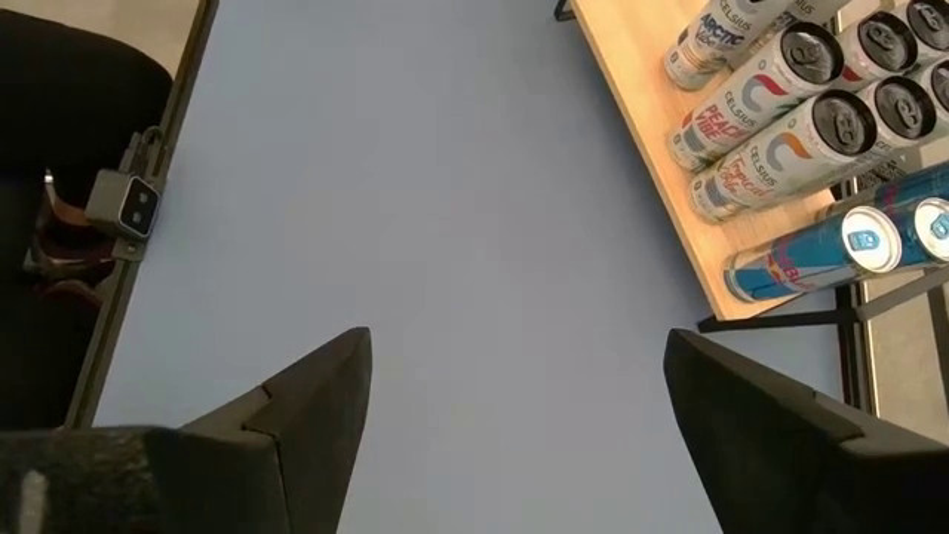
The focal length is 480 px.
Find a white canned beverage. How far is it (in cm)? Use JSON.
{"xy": [792, 68], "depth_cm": 35.2}
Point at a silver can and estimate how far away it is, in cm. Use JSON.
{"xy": [878, 42], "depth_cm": 36.9}
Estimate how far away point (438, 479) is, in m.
0.411
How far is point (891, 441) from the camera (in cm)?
6.0
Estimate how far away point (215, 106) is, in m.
0.454
